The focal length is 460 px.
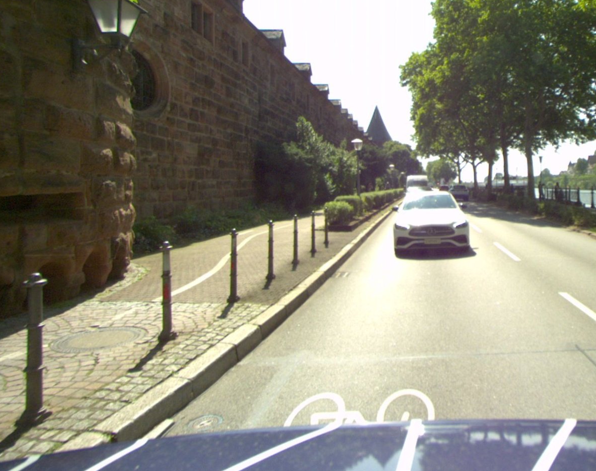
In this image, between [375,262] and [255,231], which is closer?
[375,262]

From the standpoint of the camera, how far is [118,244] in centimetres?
778

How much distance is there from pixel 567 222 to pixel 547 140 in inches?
1331

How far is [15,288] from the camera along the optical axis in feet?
19.5

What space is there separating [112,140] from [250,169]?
1437 cm

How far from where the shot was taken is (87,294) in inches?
283

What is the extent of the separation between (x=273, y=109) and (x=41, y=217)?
63.9 feet

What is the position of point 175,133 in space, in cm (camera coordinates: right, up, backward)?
(-357, 326, -1559)

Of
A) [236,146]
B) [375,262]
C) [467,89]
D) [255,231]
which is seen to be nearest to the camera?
[375,262]

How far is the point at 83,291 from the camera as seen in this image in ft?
23.4

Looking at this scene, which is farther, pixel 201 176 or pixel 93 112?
pixel 201 176

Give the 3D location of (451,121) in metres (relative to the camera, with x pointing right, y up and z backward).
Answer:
(19.19, 14.04, -53.09)

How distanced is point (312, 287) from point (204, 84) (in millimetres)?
11993

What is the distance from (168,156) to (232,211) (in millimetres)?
5170

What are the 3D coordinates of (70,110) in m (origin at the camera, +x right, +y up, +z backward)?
(-2.63, 1.56, -6.40)

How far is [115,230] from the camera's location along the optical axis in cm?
756

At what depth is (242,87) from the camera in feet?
68.1

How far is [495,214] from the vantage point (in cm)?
2420

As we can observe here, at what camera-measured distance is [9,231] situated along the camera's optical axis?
20.3ft

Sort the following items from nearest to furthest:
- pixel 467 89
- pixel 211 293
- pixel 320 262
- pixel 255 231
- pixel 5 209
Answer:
pixel 5 209
pixel 211 293
pixel 320 262
pixel 255 231
pixel 467 89

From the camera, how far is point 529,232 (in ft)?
50.4

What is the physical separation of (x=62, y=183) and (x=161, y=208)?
8.74 metres

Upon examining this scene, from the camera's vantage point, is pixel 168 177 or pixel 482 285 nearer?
pixel 482 285
